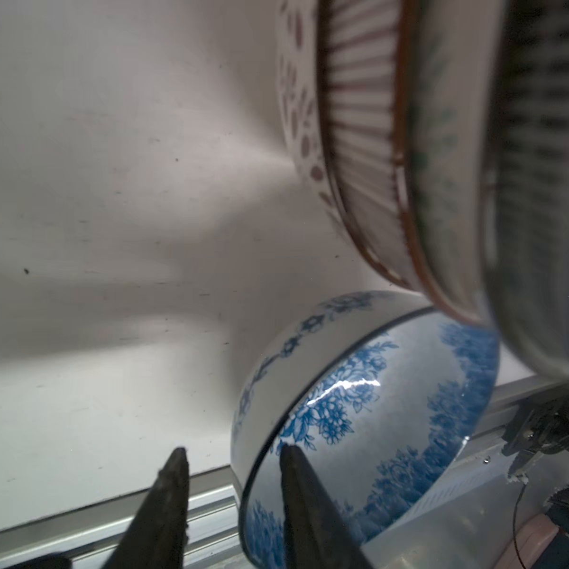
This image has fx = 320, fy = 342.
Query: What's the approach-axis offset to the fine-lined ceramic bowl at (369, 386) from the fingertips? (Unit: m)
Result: 0.052 meters forward.
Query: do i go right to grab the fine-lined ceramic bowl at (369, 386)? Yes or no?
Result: Yes
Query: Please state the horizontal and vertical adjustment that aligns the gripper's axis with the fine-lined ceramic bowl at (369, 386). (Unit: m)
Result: 0.062 meters right / 0.022 meters down.
